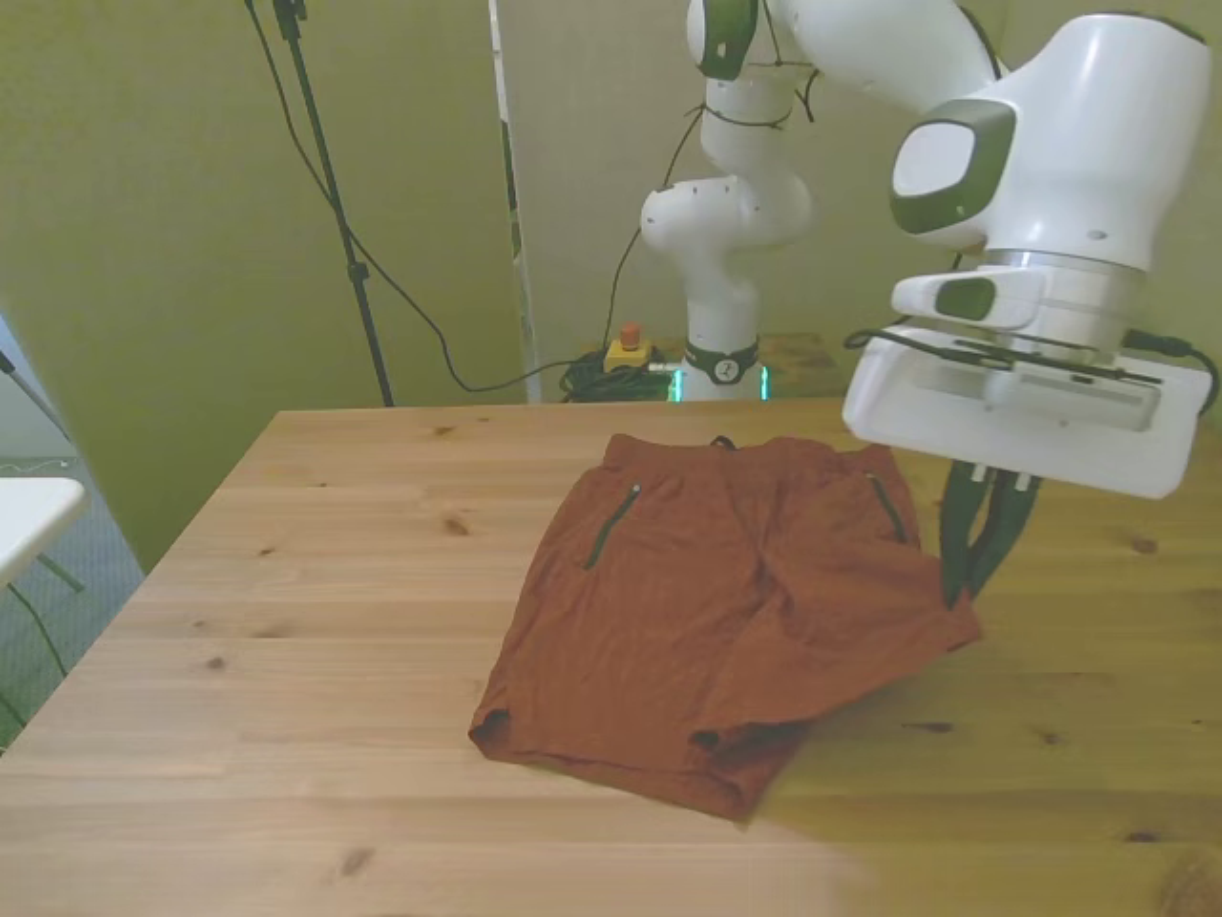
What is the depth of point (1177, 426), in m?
0.44
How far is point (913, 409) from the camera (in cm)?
45.5
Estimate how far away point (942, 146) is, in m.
0.47
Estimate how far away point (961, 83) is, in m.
0.60
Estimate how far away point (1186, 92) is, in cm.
38.5
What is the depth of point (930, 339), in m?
0.44
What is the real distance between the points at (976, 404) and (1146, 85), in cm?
18.0
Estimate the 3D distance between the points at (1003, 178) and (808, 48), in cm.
27.6
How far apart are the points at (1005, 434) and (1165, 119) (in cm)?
17.9
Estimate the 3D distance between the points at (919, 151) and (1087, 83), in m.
0.10
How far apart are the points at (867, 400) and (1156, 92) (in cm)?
20.8
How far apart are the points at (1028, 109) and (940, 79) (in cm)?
21.2
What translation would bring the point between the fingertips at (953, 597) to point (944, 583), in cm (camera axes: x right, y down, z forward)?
-0.9, -1.0, -0.7
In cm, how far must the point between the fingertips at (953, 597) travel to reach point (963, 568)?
2.6
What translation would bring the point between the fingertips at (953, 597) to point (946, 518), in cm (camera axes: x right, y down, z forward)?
-0.7, -5.2, -0.5
